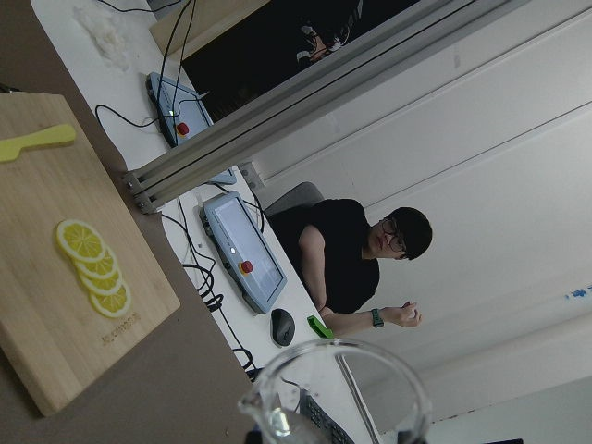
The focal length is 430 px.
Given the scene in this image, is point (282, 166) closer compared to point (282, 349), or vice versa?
point (282, 349)

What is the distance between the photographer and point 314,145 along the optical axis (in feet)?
8.176

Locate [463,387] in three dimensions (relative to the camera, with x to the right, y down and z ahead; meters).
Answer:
(0.856, 0.855, 2.194)

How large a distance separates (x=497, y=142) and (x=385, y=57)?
80.79 inches

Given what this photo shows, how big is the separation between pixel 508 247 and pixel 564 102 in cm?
82.0

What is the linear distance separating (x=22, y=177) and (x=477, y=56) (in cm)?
229.0

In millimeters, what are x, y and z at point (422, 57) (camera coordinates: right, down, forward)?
(148, -193, 506)

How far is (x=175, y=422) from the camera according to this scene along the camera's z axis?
52.5cm

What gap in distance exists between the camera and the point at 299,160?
253.2cm

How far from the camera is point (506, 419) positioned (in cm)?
196.0

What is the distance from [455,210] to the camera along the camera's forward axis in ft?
8.008

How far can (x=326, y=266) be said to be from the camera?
158.2cm

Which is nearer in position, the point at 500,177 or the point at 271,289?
the point at 271,289

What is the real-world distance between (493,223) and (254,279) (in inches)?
72.47

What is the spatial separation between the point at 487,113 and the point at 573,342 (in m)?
1.234

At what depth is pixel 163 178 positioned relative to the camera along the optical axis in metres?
0.610

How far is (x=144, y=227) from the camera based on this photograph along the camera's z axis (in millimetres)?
614

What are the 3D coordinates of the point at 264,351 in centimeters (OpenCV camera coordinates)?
(-7.6, 30.0, 98.4)

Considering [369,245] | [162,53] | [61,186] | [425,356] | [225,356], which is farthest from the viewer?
[425,356]

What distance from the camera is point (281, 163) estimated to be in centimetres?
255.5

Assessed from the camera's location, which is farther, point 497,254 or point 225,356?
point 497,254

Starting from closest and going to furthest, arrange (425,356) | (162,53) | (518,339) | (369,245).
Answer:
(162,53)
(369,245)
(518,339)
(425,356)

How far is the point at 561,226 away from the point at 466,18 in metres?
2.278
